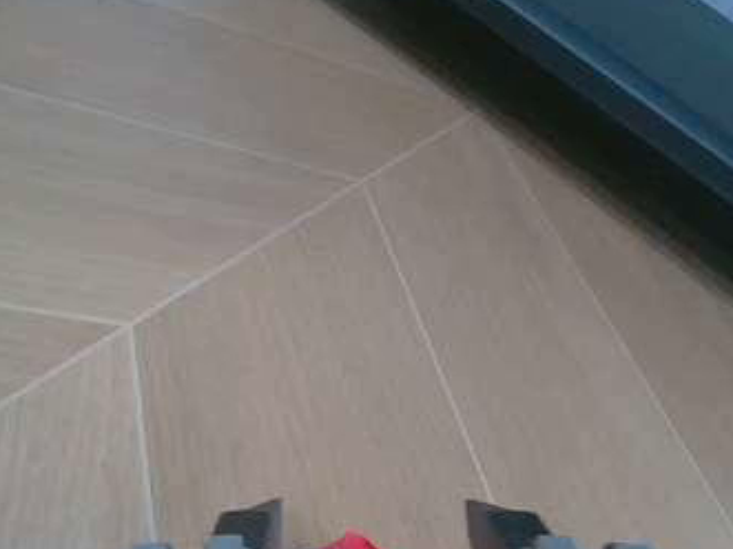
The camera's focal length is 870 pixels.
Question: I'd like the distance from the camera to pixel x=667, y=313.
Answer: 0.551 m

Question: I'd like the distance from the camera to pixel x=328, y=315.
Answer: 0.386 m

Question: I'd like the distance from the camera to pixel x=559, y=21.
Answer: 0.602 m

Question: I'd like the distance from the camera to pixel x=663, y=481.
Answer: 0.413 m

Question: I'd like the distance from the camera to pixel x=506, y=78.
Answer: 0.731 m

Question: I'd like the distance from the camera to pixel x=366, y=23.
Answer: 0.675 m

